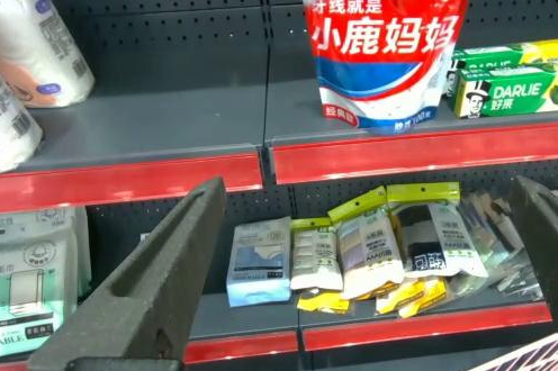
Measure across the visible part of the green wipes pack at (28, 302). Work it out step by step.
Physical size ≈ 23.1 cm
Endpoints: (28, 224), (28, 350)
Size in the image = 350 - 224 = 126 px
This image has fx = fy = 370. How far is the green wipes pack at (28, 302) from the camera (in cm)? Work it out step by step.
Distance from the camera = focal length × physical size / size in the image = 370 × 23.1 / 126 = 67.8 cm
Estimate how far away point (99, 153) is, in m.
0.38
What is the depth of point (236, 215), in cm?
80.8
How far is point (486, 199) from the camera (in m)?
0.84
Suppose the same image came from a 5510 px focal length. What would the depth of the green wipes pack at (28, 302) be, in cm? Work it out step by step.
Distance from the camera = focal length × physical size / size in the image = 5510 × 23.1 / 126 = 1010.2 cm
